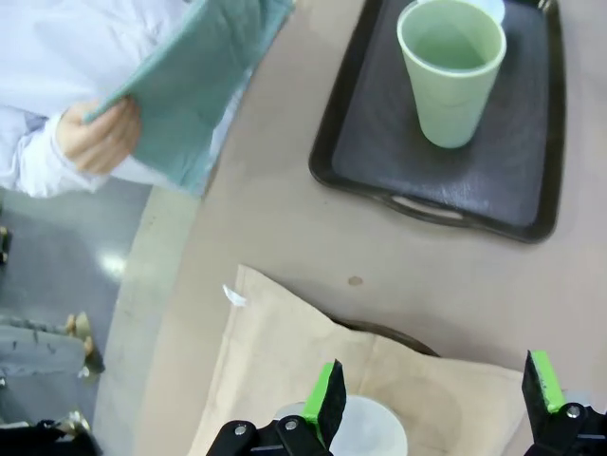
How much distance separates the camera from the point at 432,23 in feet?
0.796

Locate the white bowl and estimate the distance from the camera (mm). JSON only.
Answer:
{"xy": [375, 428], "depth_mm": 284}

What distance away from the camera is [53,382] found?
5.426 feet

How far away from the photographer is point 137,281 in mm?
1546

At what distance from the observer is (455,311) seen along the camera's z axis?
334 millimetres

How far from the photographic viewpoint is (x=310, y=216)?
39.8cm

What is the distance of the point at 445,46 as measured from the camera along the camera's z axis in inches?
10.31

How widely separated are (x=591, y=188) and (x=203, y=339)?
0.519 meters

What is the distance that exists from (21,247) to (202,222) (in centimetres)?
250.0

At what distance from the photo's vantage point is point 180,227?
150.6 cm

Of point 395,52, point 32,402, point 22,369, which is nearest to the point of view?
point 395,52

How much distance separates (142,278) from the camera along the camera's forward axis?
1.538 metres

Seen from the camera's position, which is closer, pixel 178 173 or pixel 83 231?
pixel 178 173

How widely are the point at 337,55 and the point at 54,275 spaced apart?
217.4 cm

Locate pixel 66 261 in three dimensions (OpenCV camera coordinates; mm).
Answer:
(-1446, 173, 1751)

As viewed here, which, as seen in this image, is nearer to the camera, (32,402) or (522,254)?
(522,254)

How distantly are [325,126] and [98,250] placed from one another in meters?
1.735

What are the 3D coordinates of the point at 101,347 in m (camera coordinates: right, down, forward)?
(-1.084, 0.612, 1.560)
